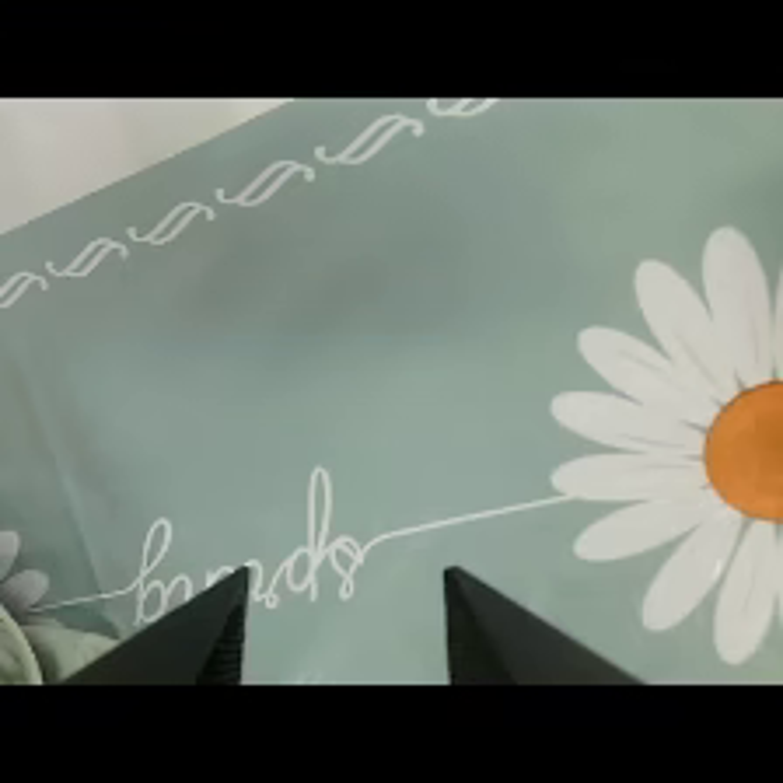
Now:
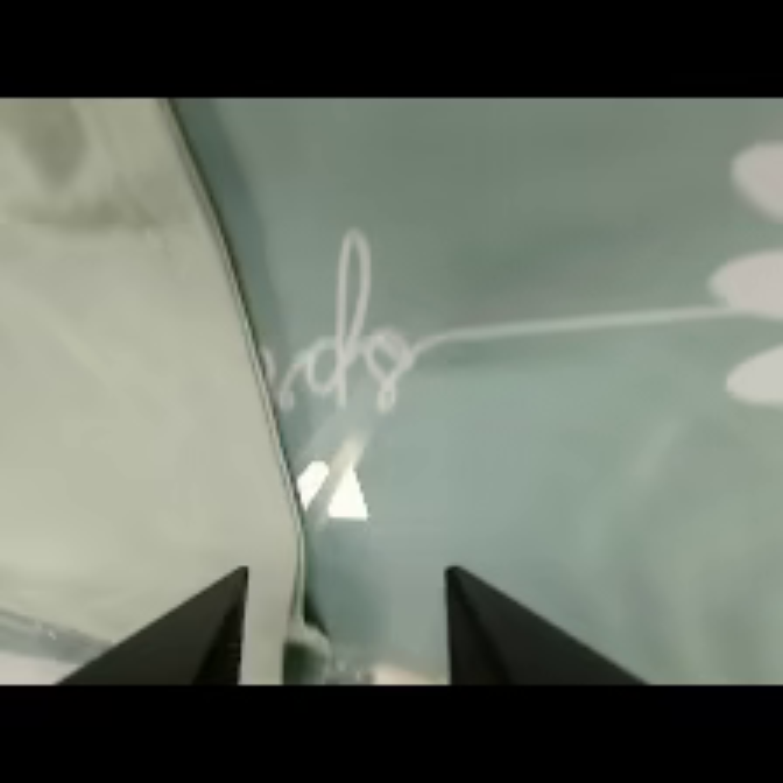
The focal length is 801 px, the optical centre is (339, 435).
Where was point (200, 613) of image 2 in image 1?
on the gripper
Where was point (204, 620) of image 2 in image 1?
on the gripper
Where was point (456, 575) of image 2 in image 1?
on the gripper
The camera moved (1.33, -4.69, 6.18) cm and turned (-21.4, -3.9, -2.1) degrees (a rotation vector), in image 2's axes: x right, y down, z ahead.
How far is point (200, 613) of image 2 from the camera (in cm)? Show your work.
Same point in image 1: it moves with the camera, so can't triangulate
Depth ≈ 16.1 cm
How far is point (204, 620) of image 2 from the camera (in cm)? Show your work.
Same point in image 1: it moves with the camera, so can't triangulate
Depth ≈ 15.7 cm
